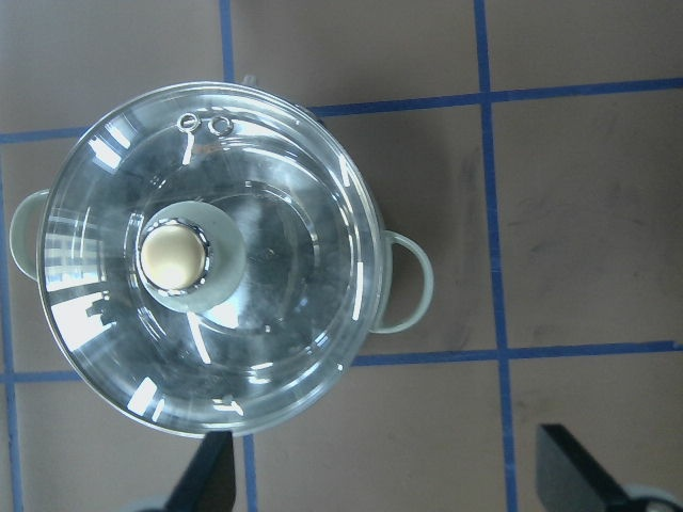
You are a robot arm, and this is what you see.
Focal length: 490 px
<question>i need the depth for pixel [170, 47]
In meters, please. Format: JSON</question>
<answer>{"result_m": 0.477}</answer>
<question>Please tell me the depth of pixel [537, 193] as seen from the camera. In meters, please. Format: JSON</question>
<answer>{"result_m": 0.456}</answer>
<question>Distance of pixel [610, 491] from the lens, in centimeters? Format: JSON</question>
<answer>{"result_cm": 11.0}</answer>
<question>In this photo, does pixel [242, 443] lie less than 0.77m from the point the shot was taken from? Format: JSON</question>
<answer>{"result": true}</answer>
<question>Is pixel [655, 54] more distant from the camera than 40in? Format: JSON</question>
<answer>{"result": false}</answer>
